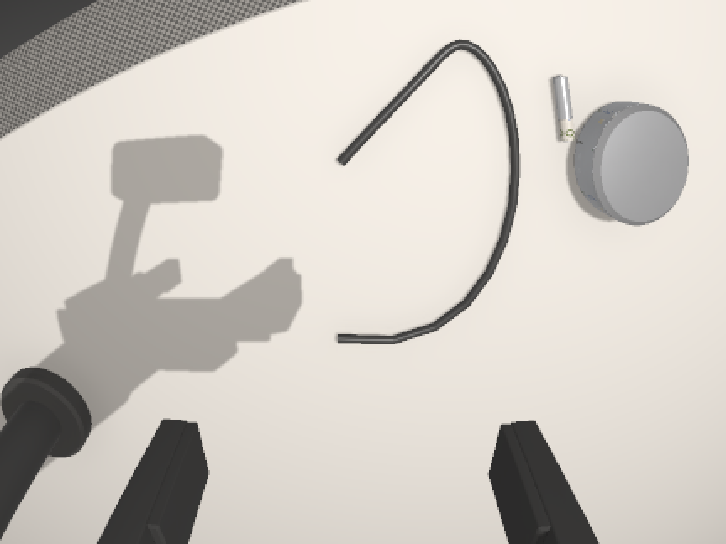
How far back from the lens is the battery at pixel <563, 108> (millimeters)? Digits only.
292
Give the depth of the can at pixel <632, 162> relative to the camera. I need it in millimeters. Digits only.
283
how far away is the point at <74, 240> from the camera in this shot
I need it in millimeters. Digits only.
312
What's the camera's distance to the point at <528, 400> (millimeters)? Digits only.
391
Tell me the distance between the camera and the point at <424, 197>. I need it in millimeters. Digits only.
320
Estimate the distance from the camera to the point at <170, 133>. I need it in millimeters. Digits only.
292
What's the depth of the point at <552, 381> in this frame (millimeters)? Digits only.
385
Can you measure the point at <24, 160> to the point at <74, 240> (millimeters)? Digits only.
73
